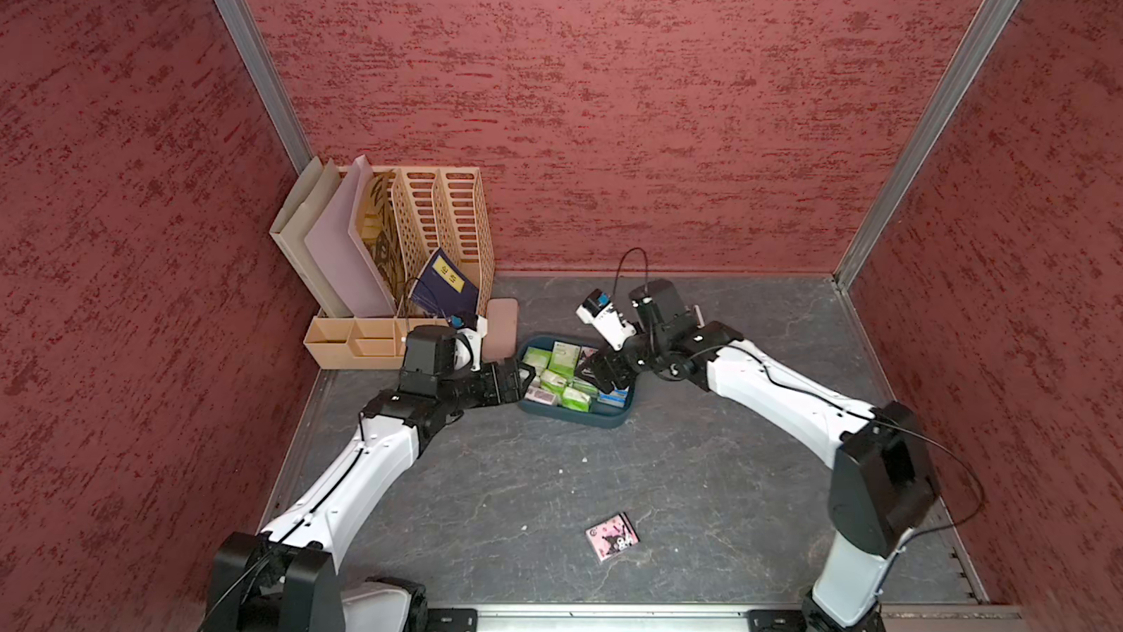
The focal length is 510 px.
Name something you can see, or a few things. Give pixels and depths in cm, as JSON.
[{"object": "dark blue booklet", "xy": [445, 288], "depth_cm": 107.9}, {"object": "gold patterned book", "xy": [374, 228], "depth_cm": 100.5}, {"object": "beige folder", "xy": [309, 192], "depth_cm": 93.7}, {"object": "lilac folder", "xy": [330, 243], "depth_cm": 92.6}]
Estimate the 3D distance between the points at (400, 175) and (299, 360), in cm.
42.5
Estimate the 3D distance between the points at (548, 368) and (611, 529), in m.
0.315
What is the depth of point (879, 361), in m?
1.142
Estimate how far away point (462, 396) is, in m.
0.717
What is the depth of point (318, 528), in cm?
44.6
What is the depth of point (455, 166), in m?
1.048
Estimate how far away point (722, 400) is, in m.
0.628
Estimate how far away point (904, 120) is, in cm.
97.2
